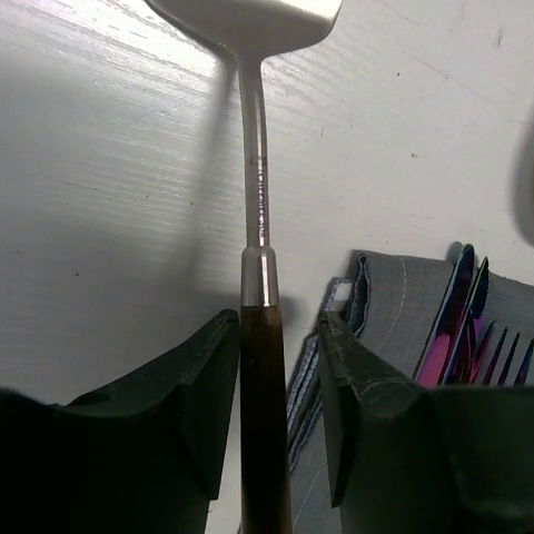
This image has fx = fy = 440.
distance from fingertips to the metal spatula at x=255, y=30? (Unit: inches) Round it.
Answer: 3
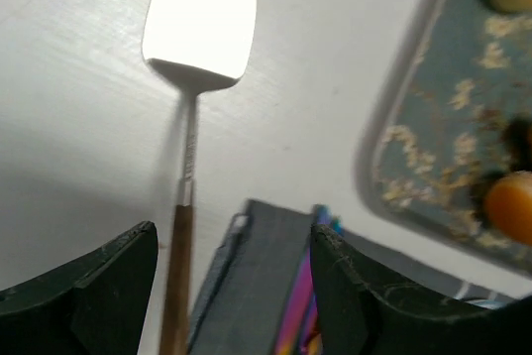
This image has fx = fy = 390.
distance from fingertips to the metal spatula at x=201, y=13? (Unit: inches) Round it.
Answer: 5
